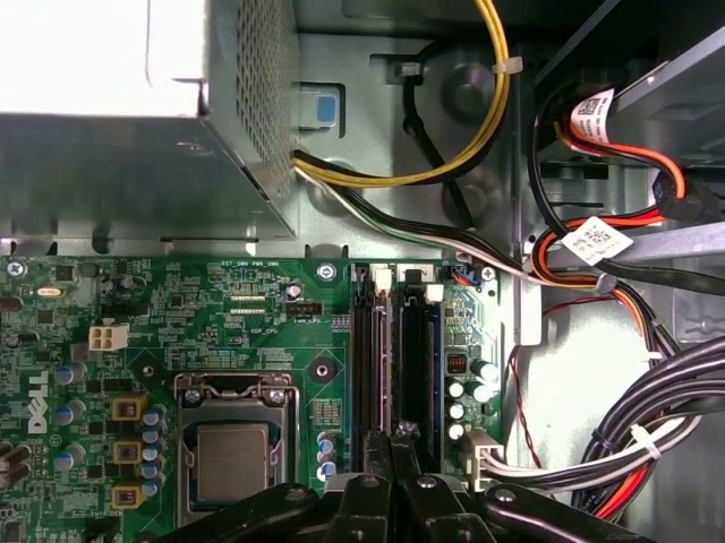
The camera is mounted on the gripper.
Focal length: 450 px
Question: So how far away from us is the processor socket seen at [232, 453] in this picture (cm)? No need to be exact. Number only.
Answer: 19

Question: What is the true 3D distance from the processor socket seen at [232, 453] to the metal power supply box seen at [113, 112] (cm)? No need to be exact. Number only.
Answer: 16

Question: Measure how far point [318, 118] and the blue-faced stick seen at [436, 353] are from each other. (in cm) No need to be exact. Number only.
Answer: 12

